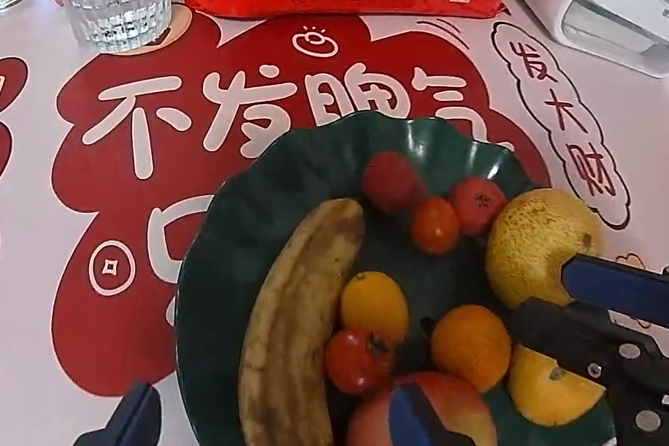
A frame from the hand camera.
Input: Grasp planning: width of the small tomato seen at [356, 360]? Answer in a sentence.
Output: It's about 0.027 meters across.
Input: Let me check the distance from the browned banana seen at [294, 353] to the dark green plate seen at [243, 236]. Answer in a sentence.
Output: The distance is about 0.063 meters.
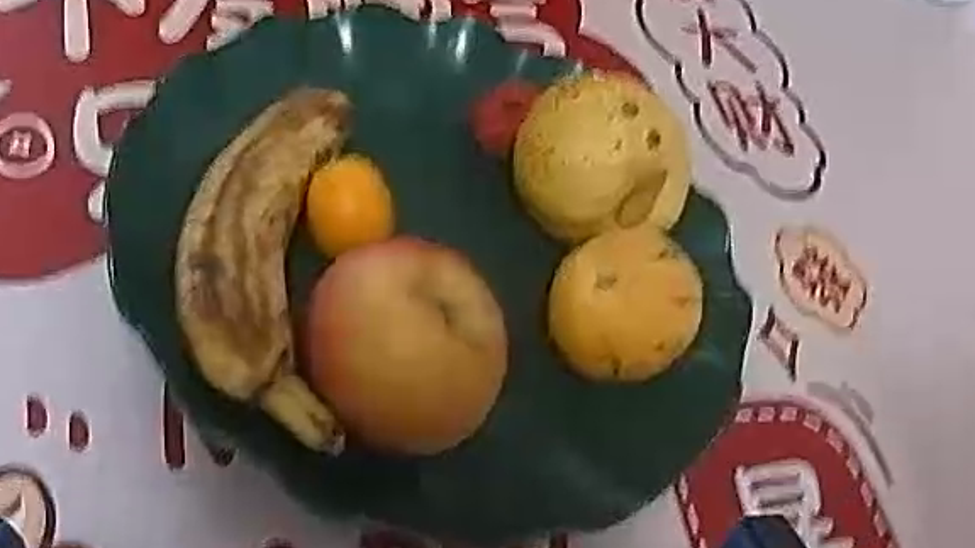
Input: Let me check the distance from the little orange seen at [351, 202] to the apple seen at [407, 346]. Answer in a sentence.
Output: The distance is about 0.074 meters.
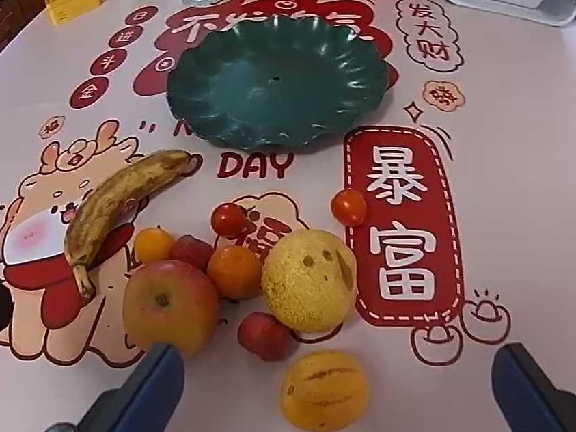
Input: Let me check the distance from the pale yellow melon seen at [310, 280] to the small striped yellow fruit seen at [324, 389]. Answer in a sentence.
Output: The distance is about 0.064 meters.
